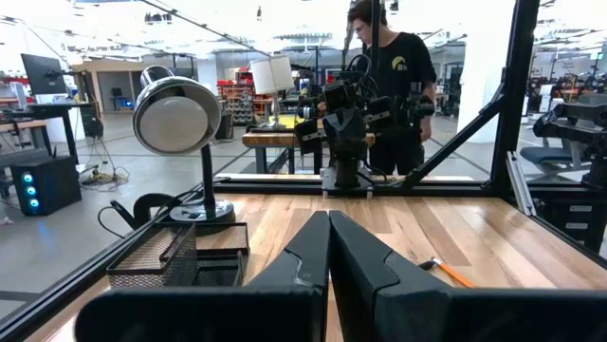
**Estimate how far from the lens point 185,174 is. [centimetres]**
About 409.7 centimetres from the camera.

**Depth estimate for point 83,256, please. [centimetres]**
I'd estimate 224.0 centimetres.

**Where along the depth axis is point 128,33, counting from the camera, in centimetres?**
467.0 centimetres or so.

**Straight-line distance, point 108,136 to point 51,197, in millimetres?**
It comes to 2567 millimetres.

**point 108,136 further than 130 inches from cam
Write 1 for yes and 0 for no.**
1

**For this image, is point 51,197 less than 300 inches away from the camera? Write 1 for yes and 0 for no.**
1

